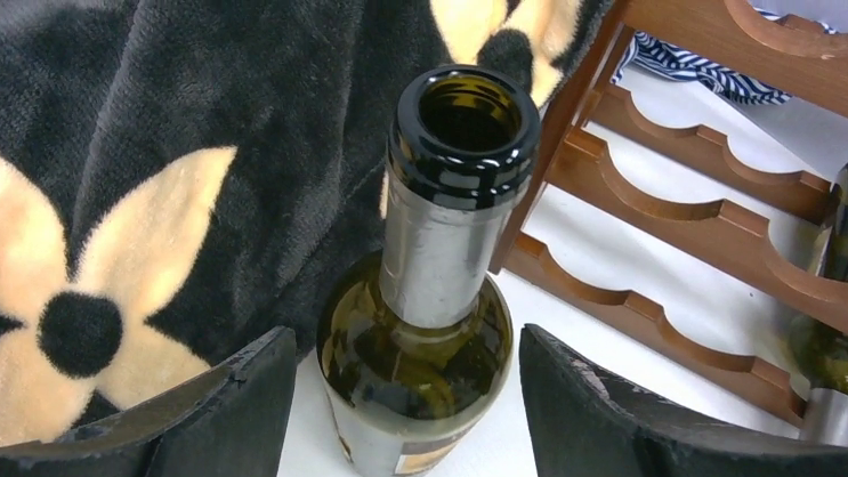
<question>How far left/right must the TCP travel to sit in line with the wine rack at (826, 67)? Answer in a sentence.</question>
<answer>I need to move sideways to line up with the wine rack at (826, 67), and the move is 161 millimeters right.</answer>
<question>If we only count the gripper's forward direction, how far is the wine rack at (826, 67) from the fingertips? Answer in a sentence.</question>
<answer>The forward distance from the fingertips along the gripper's pointing direction to the wine rack at (826, 67) is 99 millimeters.</answer>
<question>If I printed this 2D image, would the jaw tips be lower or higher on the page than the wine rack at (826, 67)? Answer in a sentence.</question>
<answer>The jaw tips are lower in the 2D image.</answer>
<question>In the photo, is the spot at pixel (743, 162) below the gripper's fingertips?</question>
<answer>No.</answer>
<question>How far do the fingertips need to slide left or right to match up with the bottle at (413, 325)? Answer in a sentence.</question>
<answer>The left/right gap between the gripper fingers and the bottle at (413, 325) measures 2 millimeters right.</answer>
